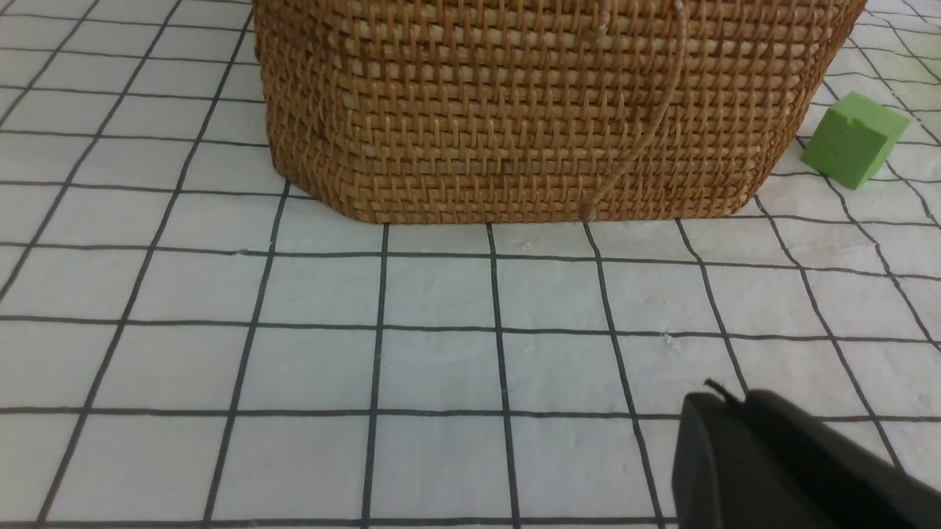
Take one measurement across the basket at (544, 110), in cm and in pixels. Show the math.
True span ≈ 23.9 cm
Edges: (266, 112), (806, 112)
Span in the image = 806 − 266 = 540 px
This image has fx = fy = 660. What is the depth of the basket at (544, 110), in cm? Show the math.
Distance = focal length × true span / span in the image = 660 × 23.9 / 540 = 29.2 cm
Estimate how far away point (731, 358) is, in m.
0.261
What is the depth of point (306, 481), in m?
0.210
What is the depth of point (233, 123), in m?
0.346
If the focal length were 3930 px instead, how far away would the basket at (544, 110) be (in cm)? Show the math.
Distance = focal length × true span / span in the image = 3930 × 23.9 / 540 = 173.9 cm
